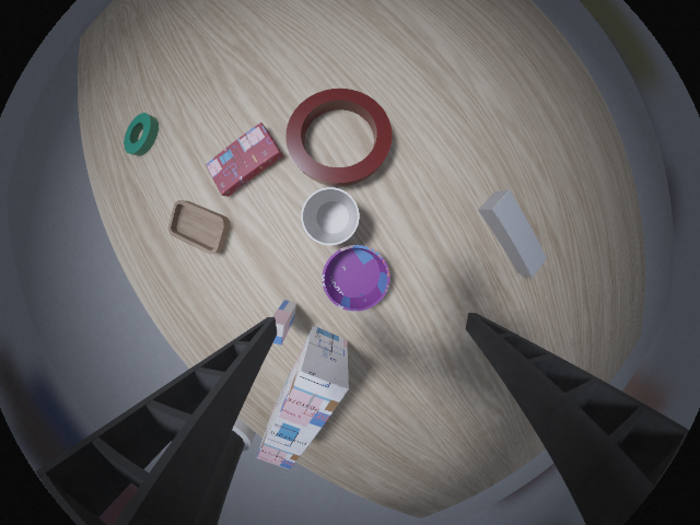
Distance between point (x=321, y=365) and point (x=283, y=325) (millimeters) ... 50
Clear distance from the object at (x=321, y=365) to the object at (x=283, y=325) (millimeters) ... 23
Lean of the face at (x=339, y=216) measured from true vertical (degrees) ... 90
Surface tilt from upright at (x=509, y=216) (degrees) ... 90
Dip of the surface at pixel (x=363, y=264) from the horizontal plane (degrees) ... 0
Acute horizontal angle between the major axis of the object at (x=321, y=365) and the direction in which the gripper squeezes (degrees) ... 63
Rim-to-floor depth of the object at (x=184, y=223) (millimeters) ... 12
